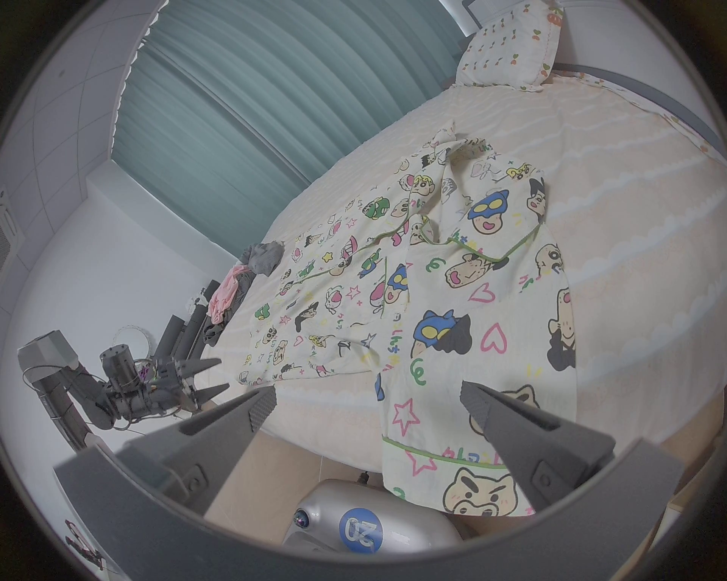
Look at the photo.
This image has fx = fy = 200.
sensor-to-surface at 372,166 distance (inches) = 23.2
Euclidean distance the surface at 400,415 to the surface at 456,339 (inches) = 3.0
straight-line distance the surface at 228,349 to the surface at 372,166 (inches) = 30.9
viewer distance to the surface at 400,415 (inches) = 5.6
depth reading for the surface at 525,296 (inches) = 4.9
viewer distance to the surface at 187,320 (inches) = 74.9
